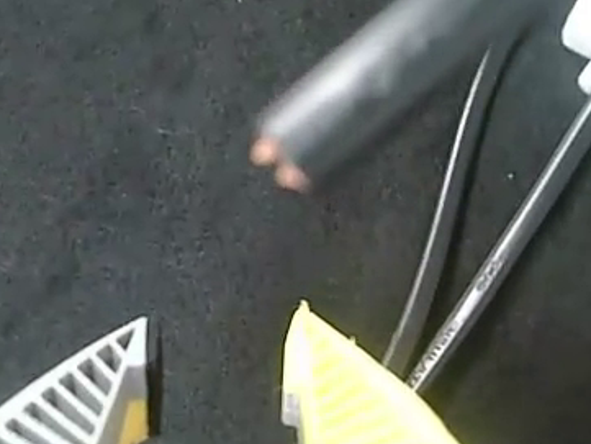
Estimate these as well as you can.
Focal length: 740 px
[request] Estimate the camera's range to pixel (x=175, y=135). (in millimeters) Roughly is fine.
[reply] The depth is 162 mm.
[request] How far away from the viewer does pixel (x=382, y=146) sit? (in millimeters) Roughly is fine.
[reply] About 156 mm from the camera.
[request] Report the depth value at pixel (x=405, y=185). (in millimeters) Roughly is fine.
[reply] It's roughly 155 mm from the lens.
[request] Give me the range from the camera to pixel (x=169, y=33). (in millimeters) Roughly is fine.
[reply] 167 mm, roughly.
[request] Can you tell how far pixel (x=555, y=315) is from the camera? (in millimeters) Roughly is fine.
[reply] It's roughly 148 mm from the lens.
